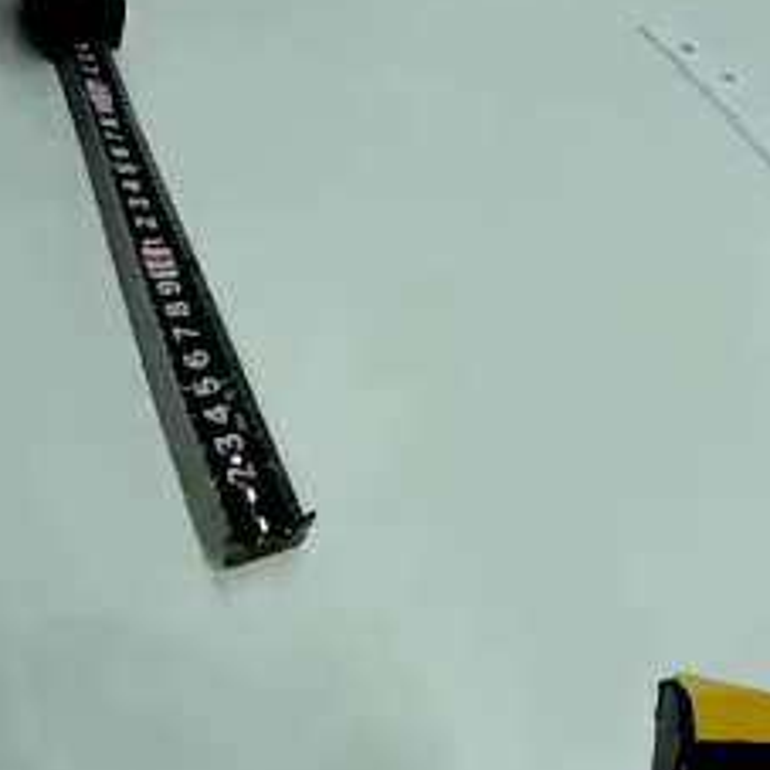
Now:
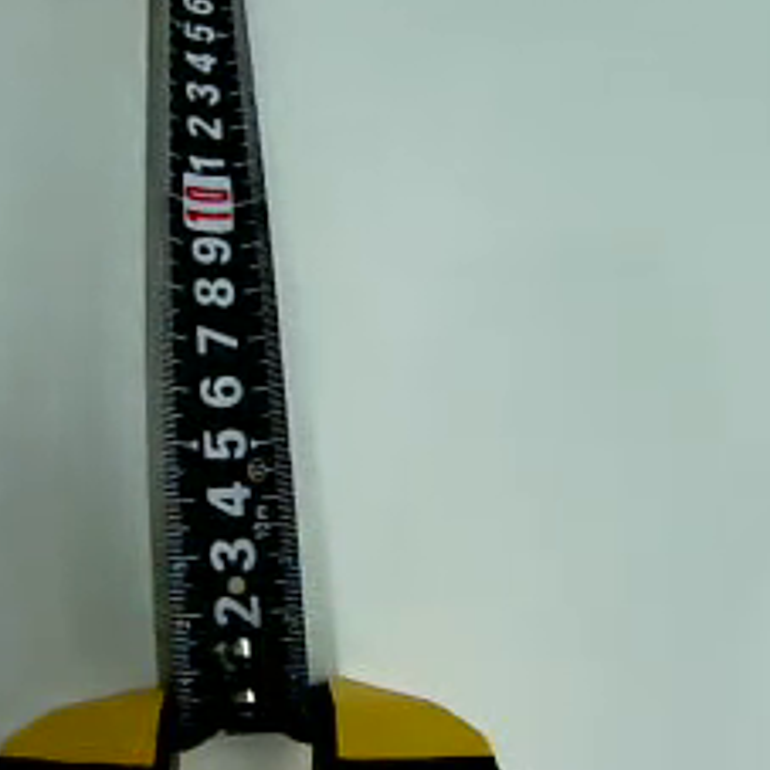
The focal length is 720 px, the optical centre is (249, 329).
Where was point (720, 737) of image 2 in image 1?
[594, 505]
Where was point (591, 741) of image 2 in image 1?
[497, 517]
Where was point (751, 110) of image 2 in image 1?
[492, 134]
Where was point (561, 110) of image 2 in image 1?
[360, 164]
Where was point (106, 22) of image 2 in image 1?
[60, 163]
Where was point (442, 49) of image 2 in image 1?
[278, 145]
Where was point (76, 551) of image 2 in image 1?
[126, 469]
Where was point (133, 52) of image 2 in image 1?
[84, 179]
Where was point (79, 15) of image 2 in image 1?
[40, 162]
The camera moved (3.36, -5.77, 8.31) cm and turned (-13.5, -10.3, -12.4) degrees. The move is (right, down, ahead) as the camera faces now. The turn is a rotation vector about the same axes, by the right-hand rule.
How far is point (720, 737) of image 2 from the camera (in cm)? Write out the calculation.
Same point in image 1: (594, 505)
Lens distortion: too large to triangulate
Depth ≈ 12.0 cm
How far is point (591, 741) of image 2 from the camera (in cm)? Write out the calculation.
Same point in image 1: (497, 517)
Lens distortion: too large to triangulate
Depth ≈ 12.2 cm
